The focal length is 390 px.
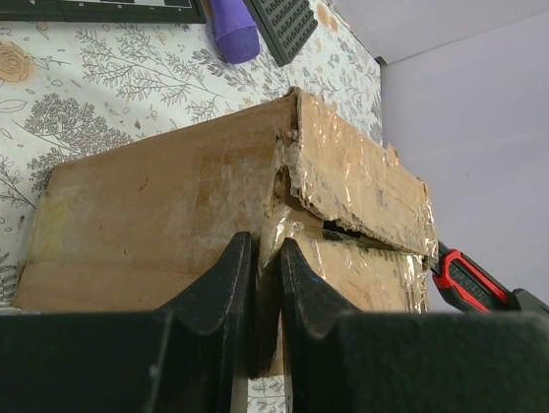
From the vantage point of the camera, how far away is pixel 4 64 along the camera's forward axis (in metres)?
0.262

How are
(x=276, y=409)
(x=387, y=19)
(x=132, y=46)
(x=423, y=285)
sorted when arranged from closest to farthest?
(x=423, y=285) < (x=132, y=46) < (x=276, y=409) < (x=387, y=19)

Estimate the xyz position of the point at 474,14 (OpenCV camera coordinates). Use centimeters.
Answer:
(39.5, -37.9, 75.0)

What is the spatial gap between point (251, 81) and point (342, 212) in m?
0.368

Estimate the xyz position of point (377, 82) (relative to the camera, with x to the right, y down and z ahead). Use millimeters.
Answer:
(226, -273, 844)

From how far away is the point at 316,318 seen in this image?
0.244 feet

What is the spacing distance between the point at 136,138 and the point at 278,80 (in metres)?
0.260

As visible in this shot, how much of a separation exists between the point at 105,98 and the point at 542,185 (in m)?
0.719

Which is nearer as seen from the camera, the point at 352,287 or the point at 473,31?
the point at 352,287

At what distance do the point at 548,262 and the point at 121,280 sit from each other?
2.366 ft

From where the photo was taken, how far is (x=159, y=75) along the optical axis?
0.370 metres

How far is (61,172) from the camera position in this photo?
256mm

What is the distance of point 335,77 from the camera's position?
68.3 cm

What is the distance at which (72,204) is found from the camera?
0.231 m

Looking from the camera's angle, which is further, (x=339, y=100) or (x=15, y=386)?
(x=339, y=100)

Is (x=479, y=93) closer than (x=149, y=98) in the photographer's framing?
No

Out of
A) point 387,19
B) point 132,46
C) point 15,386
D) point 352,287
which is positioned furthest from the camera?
point 387,19

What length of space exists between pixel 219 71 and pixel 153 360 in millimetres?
443

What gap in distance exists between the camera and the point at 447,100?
2.663 feet

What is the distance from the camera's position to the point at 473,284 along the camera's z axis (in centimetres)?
26.6

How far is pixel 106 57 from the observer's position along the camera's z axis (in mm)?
326

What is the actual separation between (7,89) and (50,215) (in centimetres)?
9.8

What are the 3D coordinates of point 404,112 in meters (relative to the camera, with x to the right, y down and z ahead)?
(0.293, -0.210, 0.863)
